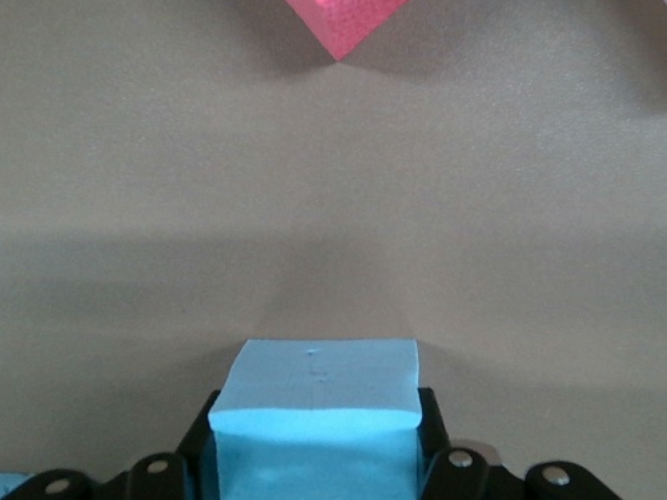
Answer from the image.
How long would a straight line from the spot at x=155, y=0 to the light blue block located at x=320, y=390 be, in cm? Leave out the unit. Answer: 14.1
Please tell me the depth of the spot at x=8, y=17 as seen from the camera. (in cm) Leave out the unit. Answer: 18.3
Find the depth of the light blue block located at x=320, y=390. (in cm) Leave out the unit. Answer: 14.4
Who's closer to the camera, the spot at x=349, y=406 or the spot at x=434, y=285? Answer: spot at x=349, y=406
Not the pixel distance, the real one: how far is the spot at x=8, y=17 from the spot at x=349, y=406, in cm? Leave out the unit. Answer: 17.9
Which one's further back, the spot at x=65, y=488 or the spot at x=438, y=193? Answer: spot at x=438, y=193
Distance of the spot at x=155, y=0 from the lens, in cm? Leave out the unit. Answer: 17.6
